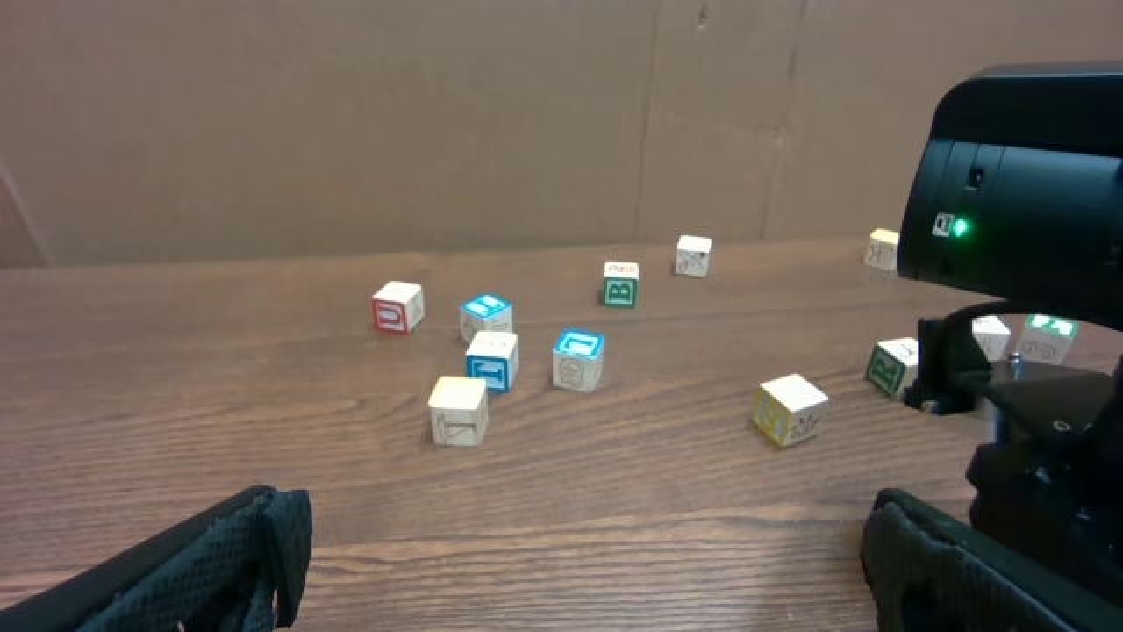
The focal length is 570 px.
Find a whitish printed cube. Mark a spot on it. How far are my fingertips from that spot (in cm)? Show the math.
Where the fingertips would meet: at (557, 519), depth ≈ 9.5 cm
Whitish printed cube: at (790, 411), depth ≈ 33.8 cm
Ahead = object depth − fingertip depth = 33.8 − 9.5 = 24.3 cm
Right of the fingertips ≈ 13.6 cm
Down from the fingertips ≈ 2.2 cm
Distance = √(ahead² + right² + down²) = √(24.3² + 13.6² + 2.2²) = 27.9 cm
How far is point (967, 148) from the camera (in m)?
0.17
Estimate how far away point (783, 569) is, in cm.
27.8
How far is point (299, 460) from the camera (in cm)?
34.0
